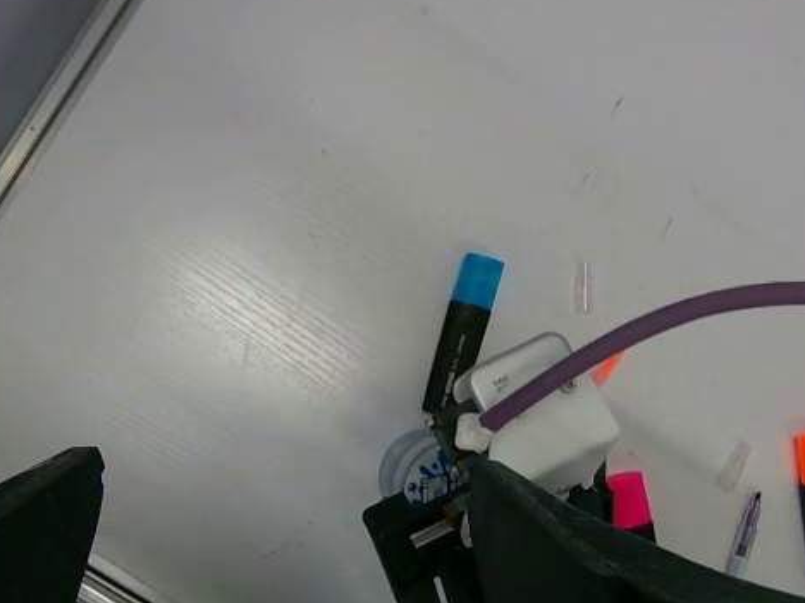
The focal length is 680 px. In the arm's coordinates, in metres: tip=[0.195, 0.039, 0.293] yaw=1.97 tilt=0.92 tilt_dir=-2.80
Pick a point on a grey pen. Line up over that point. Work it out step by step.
Grey pen: pixel (749, 523)
Spot straight below the gripper: (269, 433)
Error right in the image ≈ 0.319 m
Error up in the image ≈ -0.059 m
Image right, in the arm's axes = (cos(yaw), sin(yaw)) = (cos(1.97), sin(1.97)) = (-0.389, 0.921)
Image up, in the arm's axes = (-sin(yaw), cos(yaw)) = (-0.921, -0.389)
Move = error right * image right + error up * image up = 0.319 * (-0.389, 0.921) + (-0.059) * (-0.921, -0.389) = (-0.070, 0.317) m
Target = tip + move = (0.195, 0.039) + (-0.070, 0.317) = (0.125, 0.356) m
Length of the move = sqrt((-0.070)^2 + 0.317^2) = 0.325 m
Lined up to begin with (within 0.02 m)? 0.325 >= 0.02, so no
